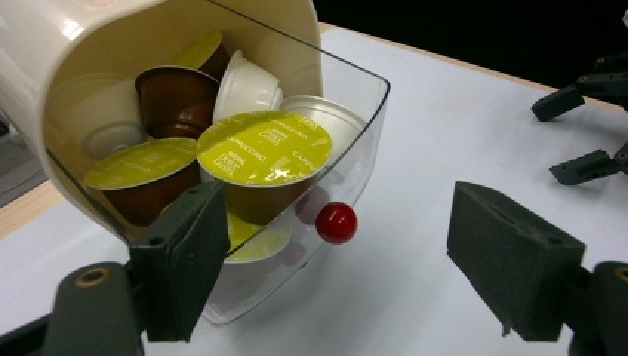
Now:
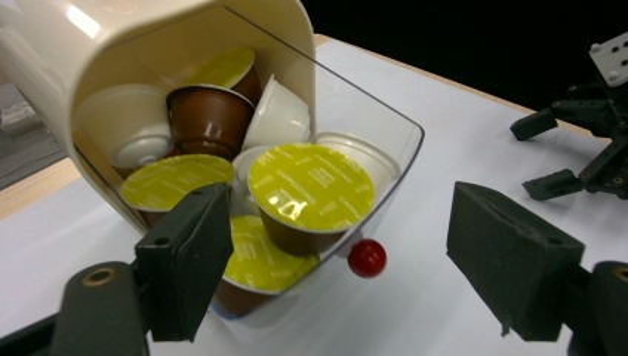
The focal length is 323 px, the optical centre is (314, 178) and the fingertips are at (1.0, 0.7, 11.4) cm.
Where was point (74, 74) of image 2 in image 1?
[45, 77]
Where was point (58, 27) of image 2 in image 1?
[38, 32]
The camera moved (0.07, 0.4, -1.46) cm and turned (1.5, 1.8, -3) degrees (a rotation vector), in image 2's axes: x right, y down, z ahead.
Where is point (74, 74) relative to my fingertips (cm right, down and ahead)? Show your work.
In image 1: (45, 77)
Lens distortion: small
Corrected for the turn = (45, 77) rotated by (-1.5, -1.8, 3) degrees = (35, 69)
Parallax in x = 35 - 74 = -39 px
Pixels from centre = 35 - 314 = -279 px
Depth = (focal length * move right - pixels from centre * move ahead) / parallax = (323 * 0.07 - (-279) * (-1.46)) / (-39) = (22.61 - 407.34) / (-39) = -384.73 / (-39) = 9.9 cm
Right of the camera = (x - centre x) * depth / focal length = (74 - 314) * 9.9 / 323 = -7.4 cm
Down from the camera = (y - centre y) * depth / focal length = (74 - 178) * 9.9 / 323 = -3.2 cm
From the fingertips = (right, down, depth) - fingertips = (-7.4, -3.2, 9.9) - (1.0, 0.7, 11.4) = (-8.4, -3.9, -1.5) cm
Between the fingers? no
